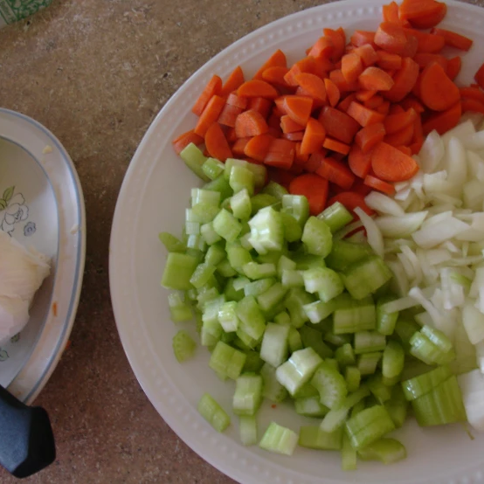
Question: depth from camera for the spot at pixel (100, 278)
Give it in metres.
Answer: 0.327

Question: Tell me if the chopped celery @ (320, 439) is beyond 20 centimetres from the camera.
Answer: yes

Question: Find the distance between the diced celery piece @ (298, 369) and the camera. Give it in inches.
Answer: 10.4

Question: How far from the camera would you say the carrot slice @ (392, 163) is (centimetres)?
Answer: 28.5

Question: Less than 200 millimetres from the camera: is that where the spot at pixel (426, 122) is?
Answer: no

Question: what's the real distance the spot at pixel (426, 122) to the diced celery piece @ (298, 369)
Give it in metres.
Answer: 0.127

